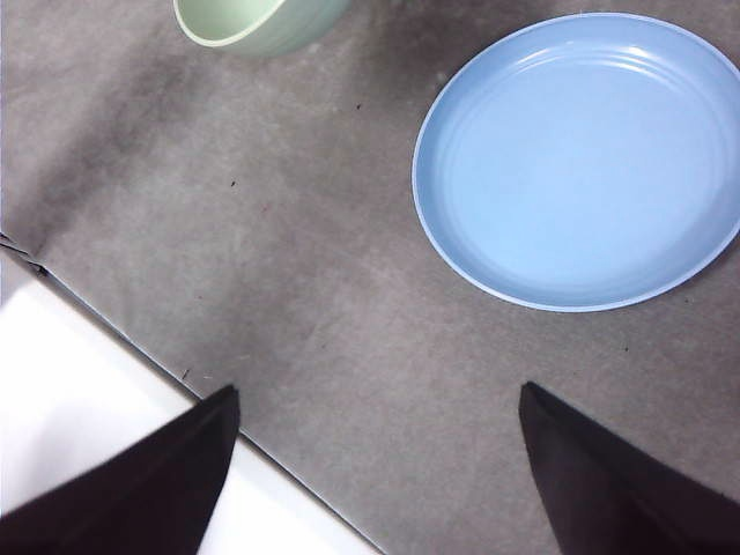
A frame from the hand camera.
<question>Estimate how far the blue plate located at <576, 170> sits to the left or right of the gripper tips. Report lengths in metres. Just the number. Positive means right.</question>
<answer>0.127</answer>
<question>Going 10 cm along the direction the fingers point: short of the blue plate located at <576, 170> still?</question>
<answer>Yes</answer>
